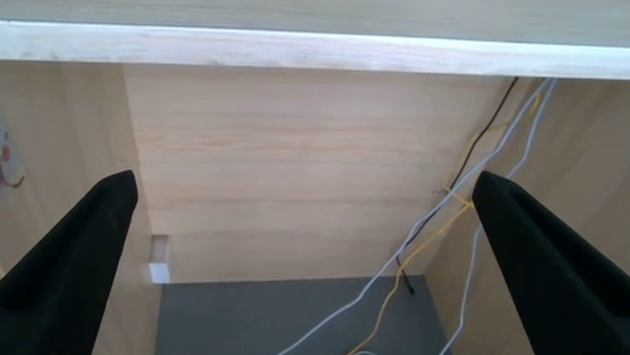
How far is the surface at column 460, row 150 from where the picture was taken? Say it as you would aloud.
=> Ninety-three centimetres.
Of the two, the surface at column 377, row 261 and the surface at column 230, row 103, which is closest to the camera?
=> The surface at column 230, row 103.
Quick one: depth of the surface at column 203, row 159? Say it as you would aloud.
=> Eighty-three centimetres.
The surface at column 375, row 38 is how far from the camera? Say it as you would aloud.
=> Twenty-three centimetres.
